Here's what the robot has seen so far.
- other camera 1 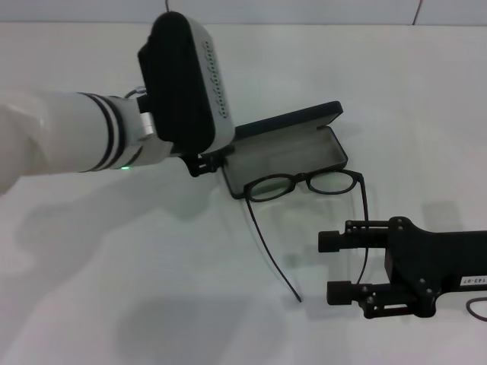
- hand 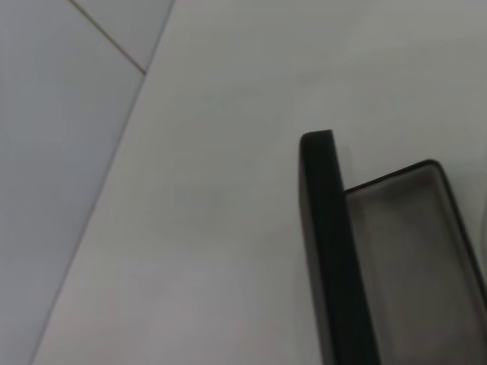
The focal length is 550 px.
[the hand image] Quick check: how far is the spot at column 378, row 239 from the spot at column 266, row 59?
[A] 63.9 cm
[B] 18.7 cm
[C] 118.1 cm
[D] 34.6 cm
[B]
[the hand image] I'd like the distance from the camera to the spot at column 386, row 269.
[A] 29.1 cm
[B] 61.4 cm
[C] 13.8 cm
[A]
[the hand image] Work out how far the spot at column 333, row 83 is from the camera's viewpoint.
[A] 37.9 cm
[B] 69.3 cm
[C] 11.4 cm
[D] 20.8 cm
[A]
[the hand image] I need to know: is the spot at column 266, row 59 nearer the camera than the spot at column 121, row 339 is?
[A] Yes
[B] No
[B]
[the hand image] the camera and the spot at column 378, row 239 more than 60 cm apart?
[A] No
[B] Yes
[A]
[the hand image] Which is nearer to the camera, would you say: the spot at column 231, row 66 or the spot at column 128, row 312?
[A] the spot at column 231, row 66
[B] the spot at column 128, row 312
[B]
